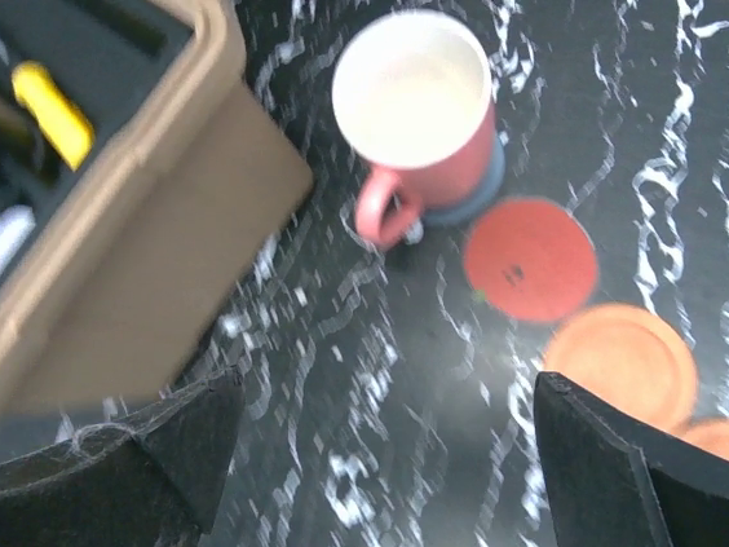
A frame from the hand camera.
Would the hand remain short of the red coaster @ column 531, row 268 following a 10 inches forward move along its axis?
no

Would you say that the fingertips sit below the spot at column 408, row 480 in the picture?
no

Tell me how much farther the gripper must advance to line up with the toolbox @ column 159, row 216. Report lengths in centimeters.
roughly 13.2 centimeters

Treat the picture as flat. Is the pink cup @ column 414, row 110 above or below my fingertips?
above

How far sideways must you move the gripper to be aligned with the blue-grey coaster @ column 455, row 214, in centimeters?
3.9 centimeters right

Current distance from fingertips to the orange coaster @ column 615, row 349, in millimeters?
roughly 232 millimeters

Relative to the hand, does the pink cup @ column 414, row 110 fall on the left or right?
right

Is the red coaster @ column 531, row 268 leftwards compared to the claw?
no

